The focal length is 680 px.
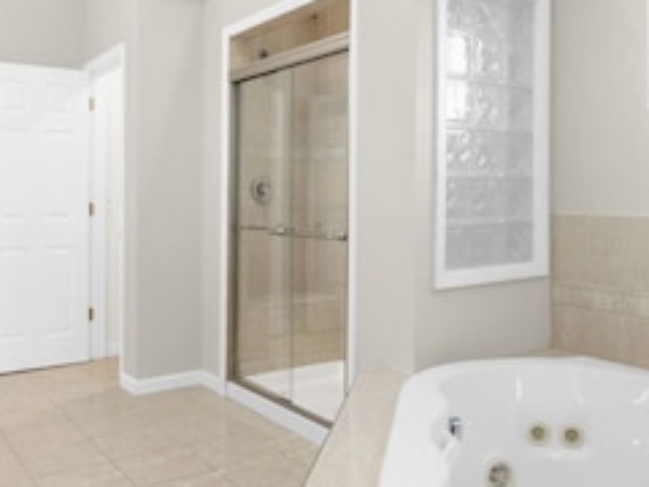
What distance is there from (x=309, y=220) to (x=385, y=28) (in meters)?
1.02

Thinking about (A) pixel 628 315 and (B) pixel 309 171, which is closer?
(A) pixel 628 315

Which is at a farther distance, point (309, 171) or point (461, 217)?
point (309, 171)

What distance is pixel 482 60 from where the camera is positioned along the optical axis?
8.98 ft

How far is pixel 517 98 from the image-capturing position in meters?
2.86

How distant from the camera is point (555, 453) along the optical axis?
230cm

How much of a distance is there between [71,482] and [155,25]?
7.86 ft

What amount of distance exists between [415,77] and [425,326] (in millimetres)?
915

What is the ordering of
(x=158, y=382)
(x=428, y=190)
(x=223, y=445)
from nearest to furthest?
(x=428, y=190) < (x=223, y=445) < (x=158, y=382)

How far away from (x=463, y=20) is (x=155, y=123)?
1.87 m

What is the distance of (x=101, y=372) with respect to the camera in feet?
14.1

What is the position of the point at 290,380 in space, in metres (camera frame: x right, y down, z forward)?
(-0.17, 0.66, 3.37)

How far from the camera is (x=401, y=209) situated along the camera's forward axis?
2561 millimetres

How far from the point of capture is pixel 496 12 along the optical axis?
2774mm

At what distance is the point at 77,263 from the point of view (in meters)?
4.42

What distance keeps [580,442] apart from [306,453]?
1.18 metres

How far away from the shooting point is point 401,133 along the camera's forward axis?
255 centimetres

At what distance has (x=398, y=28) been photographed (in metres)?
2.52

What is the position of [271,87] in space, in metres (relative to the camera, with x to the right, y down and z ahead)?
(-0.28, -0.80, 3.45)

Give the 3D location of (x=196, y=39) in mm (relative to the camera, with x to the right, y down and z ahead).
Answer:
(-749, -1188, 3878)

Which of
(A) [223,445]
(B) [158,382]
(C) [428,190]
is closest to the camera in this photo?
(C) [428,190]

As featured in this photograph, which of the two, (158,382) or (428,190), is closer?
(428,190)

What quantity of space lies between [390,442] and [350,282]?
1.11 m
